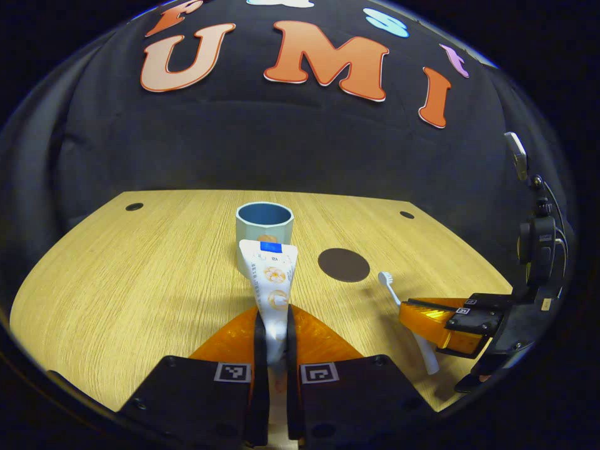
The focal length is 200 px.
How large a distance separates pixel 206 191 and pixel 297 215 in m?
0.328

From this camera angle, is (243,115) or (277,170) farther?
(277,170)

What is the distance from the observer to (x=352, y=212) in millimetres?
594

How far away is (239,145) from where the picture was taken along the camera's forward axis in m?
0.549

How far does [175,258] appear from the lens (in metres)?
0.311

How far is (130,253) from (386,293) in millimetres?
493

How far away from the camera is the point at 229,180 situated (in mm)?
614

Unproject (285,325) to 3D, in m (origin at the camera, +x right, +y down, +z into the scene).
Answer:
(-0.007, 0.074, 0.114)

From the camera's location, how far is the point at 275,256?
0.152 metres

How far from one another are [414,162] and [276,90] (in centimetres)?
58.0

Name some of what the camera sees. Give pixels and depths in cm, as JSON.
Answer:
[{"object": "toothpaste", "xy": [270, 281], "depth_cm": 13.9}]

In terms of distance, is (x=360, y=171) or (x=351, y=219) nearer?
(x=351, y=219)

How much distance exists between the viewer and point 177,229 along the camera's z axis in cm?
39.3

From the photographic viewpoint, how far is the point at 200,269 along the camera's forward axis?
0.300 meters

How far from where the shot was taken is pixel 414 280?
343mm

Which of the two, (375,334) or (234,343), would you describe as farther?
(375,334)

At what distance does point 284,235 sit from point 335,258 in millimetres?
153

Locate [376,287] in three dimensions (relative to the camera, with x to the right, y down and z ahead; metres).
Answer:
(0.138, 0.122, 0.320)
